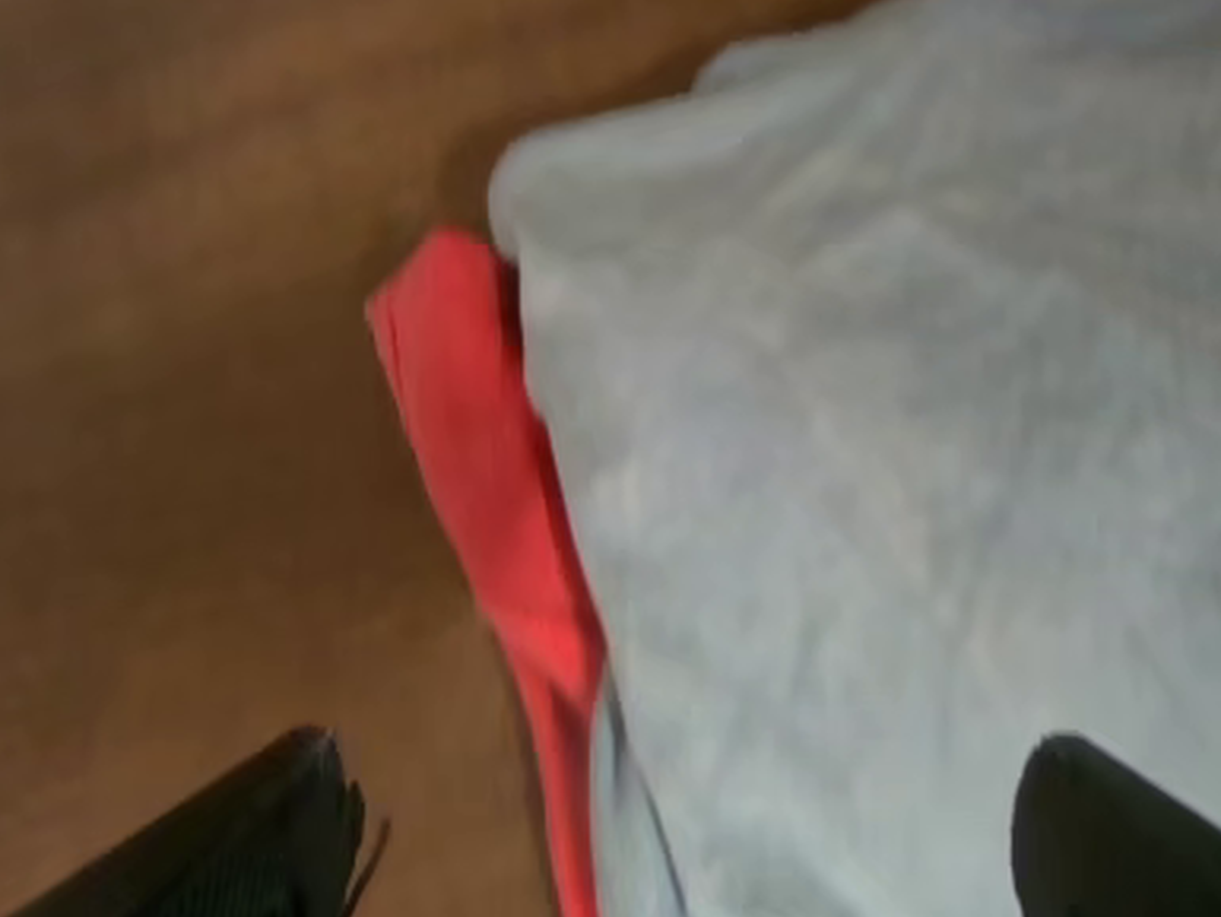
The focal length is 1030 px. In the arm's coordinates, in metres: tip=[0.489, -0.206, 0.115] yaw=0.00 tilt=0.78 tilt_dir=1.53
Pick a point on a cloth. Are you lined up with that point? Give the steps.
Cloth: pixel (1117, 312)
Where the gripper would land if lowered straight down: (663, 783)
Gap right in the picture ≈ 0.091 m
Gap up in the picture ≈ 0.090 m
Picture right, in the arm's axes = (cos(yaw), sin(yaw)) = (cos(0.00), sin(0.00)) = (1.000, 0.000)
Picture up, in the arm's axes = (-sin(yaw), cos(yaw)) = (0.000, 1.000)
Move = gap right * picture right + gap up * picture up = 0.091 * (1.000, 0.000) + 0.090 * (0.000, 1.000) = (0.091, 0.090) m
New position = tip + move = (0.489, -0.206) + (0.091, 0.090) = (0.580, -0.116) m
Distance to move = sqrt(0.091^2 + 0.090^2) = 0.128 m
Lined up (within 0.02 m)? 0.128 >= 0.02, so no
